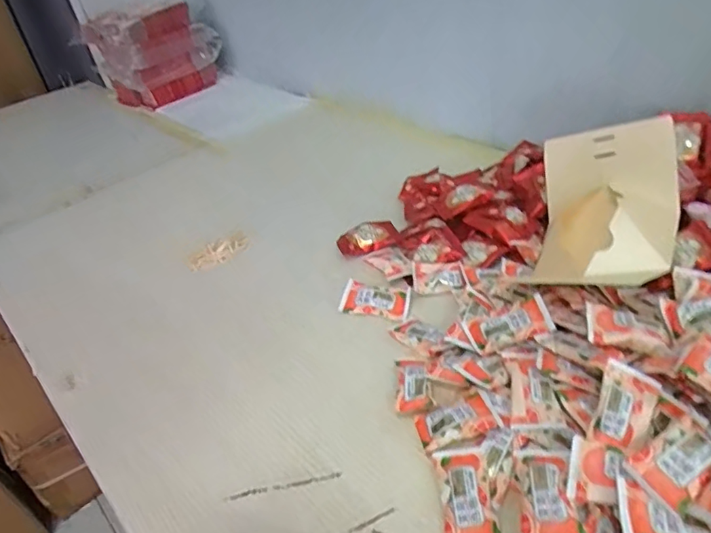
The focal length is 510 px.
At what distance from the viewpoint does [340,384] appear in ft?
1.550

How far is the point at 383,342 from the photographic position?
1.648 feet

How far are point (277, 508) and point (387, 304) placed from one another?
0.749 ft

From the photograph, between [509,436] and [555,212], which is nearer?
[509,436]

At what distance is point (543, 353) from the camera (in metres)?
0.423

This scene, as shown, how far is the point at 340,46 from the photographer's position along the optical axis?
1282 millimetres

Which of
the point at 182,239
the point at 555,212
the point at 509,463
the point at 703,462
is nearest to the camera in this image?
the point at 703,462

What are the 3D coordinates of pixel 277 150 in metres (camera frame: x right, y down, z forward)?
(-0.165, -0.245, 1.077)

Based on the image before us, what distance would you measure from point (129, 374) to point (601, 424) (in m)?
0.436

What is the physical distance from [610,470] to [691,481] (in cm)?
4.5

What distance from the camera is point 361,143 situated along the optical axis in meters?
1.225

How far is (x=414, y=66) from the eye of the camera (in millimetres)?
1438

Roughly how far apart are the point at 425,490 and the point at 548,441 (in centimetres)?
10.1

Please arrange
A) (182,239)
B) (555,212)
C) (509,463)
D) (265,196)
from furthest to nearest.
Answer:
1. (265,196)
2. (182,239)
3. (555,212)
4. (509,463)

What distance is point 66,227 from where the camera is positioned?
33.72 inches

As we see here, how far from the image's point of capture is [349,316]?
1.780 ft

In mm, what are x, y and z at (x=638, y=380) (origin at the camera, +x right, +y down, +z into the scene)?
(207, 83, 370)

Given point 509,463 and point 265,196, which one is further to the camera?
point 265,196

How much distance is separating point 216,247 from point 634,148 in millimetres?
487

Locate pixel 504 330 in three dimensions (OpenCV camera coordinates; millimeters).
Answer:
(133, 57, 454)

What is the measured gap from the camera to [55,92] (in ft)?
4.109

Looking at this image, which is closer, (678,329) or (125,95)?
(678,329)

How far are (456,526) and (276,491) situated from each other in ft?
0.461
